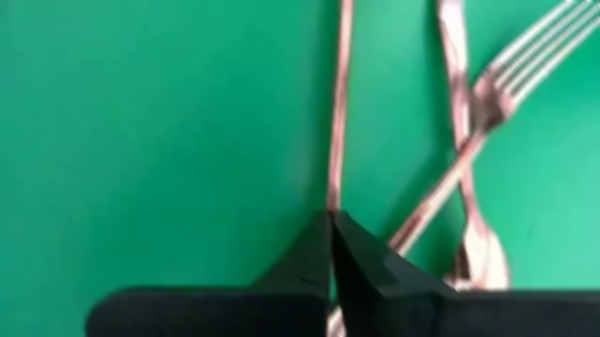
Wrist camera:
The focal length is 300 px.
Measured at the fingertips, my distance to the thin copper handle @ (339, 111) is 1.6 inches.
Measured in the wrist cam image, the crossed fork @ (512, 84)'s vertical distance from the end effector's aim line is 1.8 inches up.
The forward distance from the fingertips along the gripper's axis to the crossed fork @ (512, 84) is 1.4 inches.
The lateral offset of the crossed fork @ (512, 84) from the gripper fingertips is 3.1 inches right.
